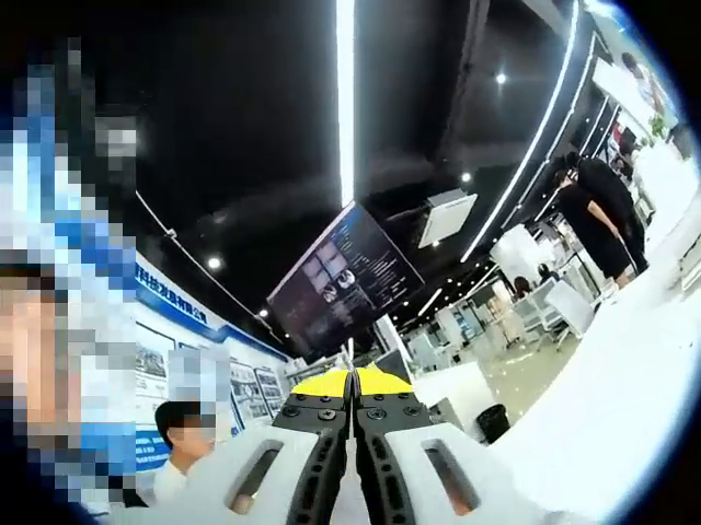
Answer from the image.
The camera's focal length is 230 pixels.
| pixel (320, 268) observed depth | 85.6 cm |
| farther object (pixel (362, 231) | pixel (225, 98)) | pixel (225, 98) |
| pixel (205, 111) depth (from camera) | 107.9 cm |
